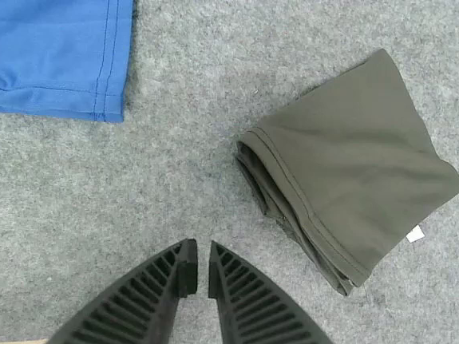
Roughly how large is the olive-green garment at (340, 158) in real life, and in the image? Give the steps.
Actual size ≈ 14.8 cm
Endpoints: (303, 95), (393, 247)
Apparent size = √((393 − 303)² + (247 − 95)²) = 177 px
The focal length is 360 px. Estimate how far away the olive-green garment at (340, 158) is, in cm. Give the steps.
Depth = focal length × actual size ÷ apparent size = 360 × 14.8 ÷ 177 = 30.1 cm
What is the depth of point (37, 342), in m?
0.251
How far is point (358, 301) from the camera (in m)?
0.329
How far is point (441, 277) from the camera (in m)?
0.355
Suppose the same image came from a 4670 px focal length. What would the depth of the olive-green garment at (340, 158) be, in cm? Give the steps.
Depth = focal length × actual size ÷ apparent size = 4670 × 14.8 ÷ 177 = 390.5 cm
